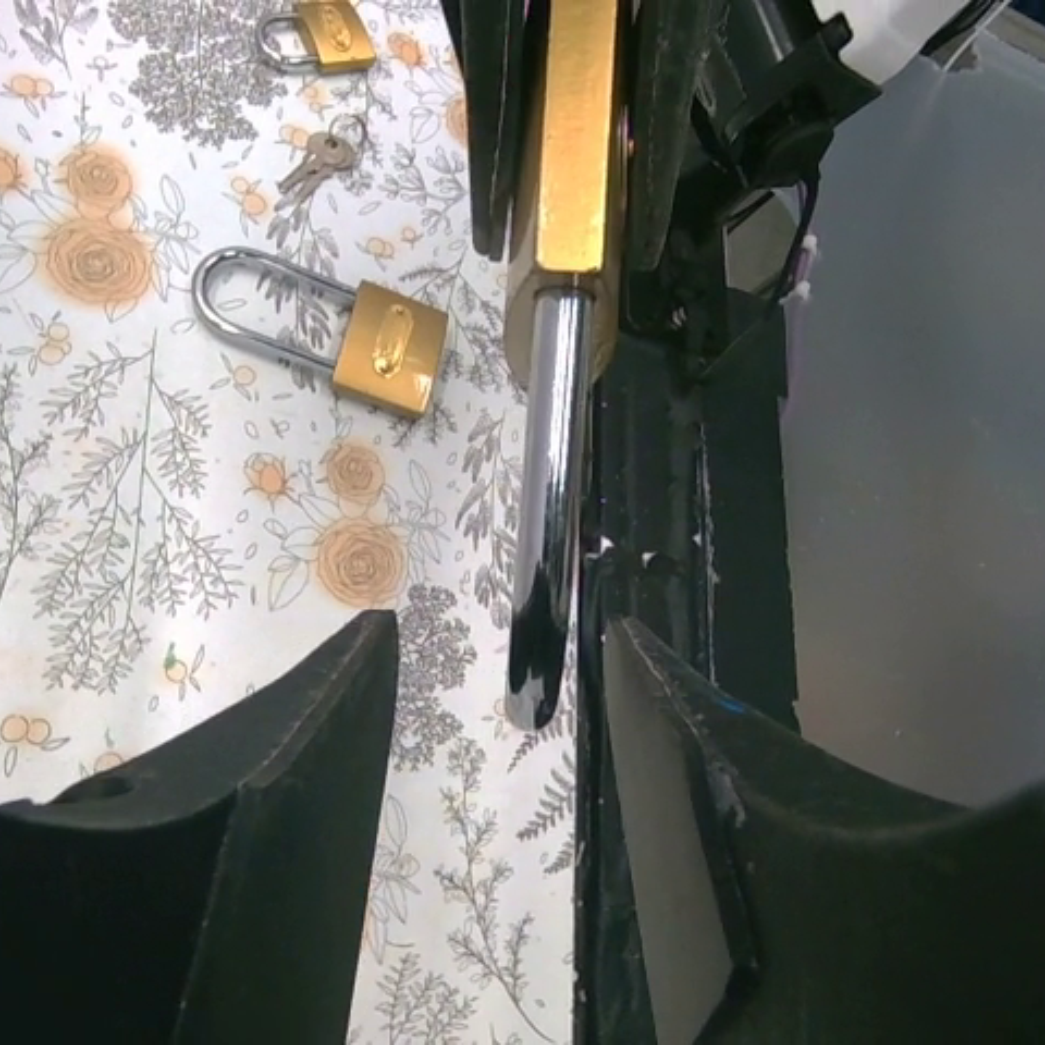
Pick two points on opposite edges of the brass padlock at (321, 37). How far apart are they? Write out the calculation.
Real span ≈ 5.5 cm
Edge pixels: (257, 37), (366, 37)
Span in the image = 366 − 257 = 109 px
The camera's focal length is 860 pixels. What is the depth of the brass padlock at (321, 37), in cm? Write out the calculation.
Distance from the camera = focal length × real span ÷ span in the image = 860 × 5.5 ÷ 109 = 43.4 cm
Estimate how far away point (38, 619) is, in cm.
32.1
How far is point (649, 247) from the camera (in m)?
0.127
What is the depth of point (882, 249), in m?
0.586
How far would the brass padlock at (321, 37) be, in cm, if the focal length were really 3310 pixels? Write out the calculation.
Distance from the camera = focal length × real span ÷ span in the image = 3310 × 5.5 ÷ 109 = 167.0 cm
